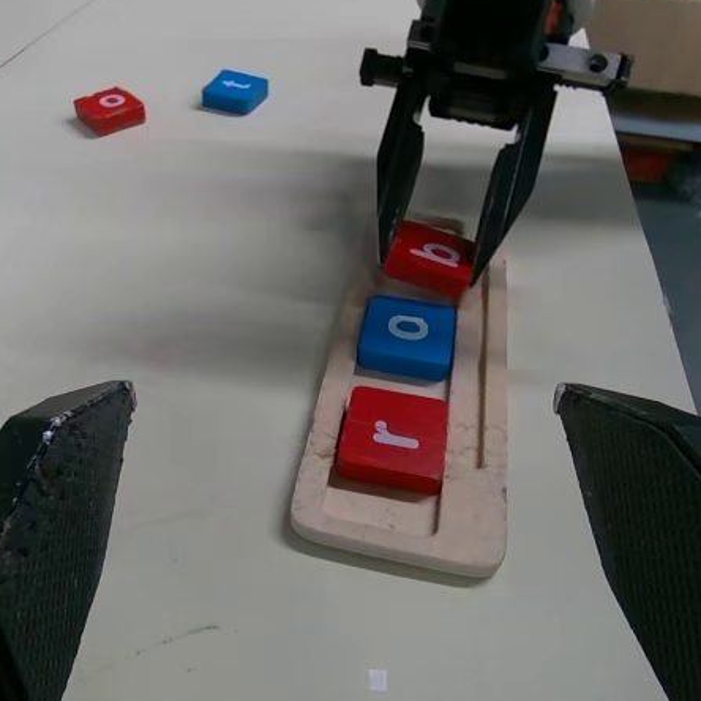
Q: Is the red block at [392, 444] farther from the camera than the blue block at [406, 340], or is it the other way around? Format: JSON
A: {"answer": "blue block"}
Q: From this vantage point, how far off is the wooden tray at [452, 531], in mm? Format: JSON
A: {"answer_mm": 186}
Q: Could a parallel gripper set to 60 mm close around the red block at [392, 444]? Format: JSON
A: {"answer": true}
Q: Tell me if the blue block at [406, 340] would slide into a 72 mm opening without touching the sides. Format: JSON
A: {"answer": true}
